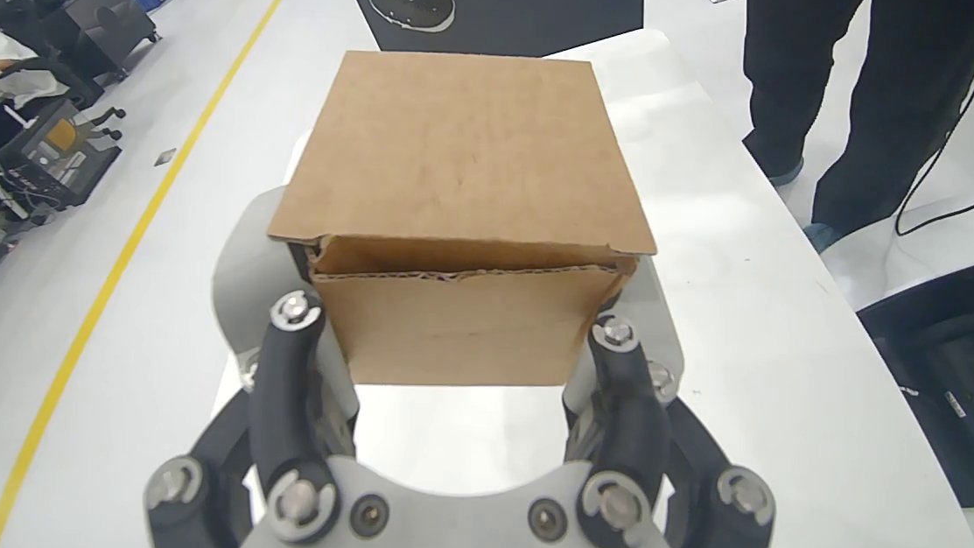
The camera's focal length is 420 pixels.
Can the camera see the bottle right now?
nope
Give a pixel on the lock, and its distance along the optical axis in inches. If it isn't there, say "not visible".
not visible
